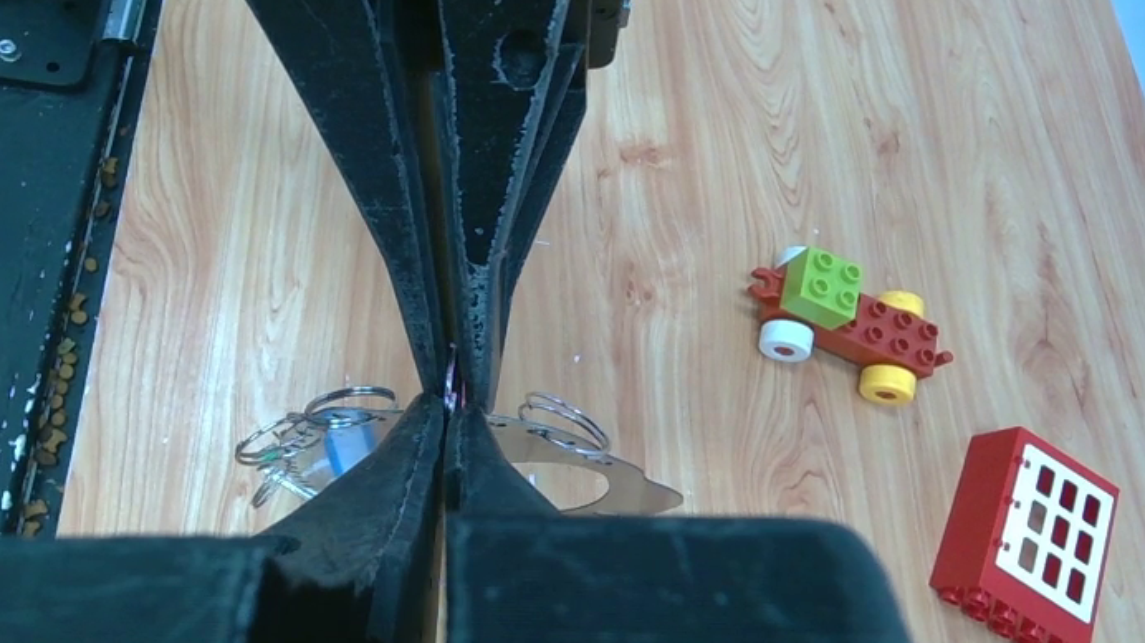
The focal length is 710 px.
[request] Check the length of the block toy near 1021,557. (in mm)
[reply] My estimate is 103 millimeters.
